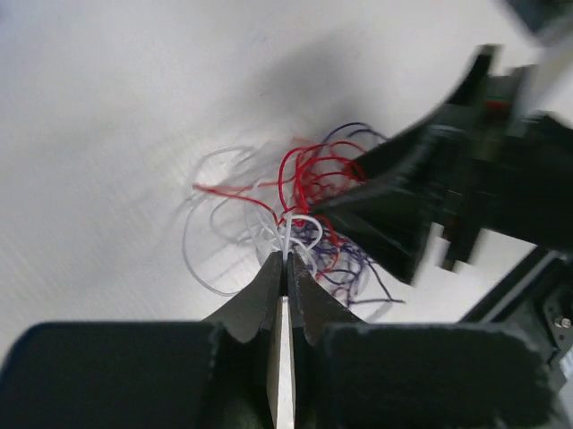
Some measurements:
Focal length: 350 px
Operator: What's the camera depth reading for pixel x=508, y=284? [centimetres]
Robot: about 36.1 cm
Operator: Compare pixel x=445, y=205 with pixel x=408, y=55: which one is closer to the camera?
Robot: pixel x=445, y=205
Operator: Depth to pixel x=534, y=185, please. [centimetres]
Robot: about 15.4 cm
Operator: Not the pixel distance, the real one: how far is pixel x=534, y=185 from pixel x=230, y=194? [centimetres]
Robot: about 17.4 cm
Operator: Depth difference? pixel x=277, y=126 vs. pixel x=25, y=114. [centimetres]
Robot: about 5.7 cm
